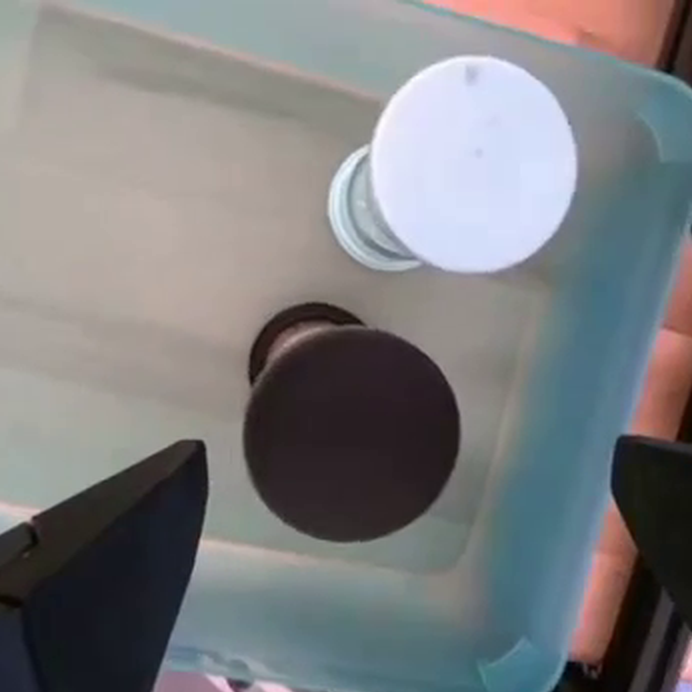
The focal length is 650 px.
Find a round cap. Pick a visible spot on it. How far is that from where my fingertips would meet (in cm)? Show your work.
Where the fingertips would meet: at (420, 468), depth ≈ 10.9 cm
Round cap: at (473, 151), depth ≈ 13.4 cm
Forward = object depth − fingertip depth = 13.4 − 10.9 = 2.5 cm
Right of the fingertips ≈ 1.3 cm
Down from the fingertips ≈ -6.1 cm
Total distance = √(forward² + right² + down²) = √(2.5² + 1.3² + (-6.1)²) = 6.7 cm
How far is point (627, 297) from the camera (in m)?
0.20
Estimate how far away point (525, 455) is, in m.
0.24
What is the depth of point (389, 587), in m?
0.25
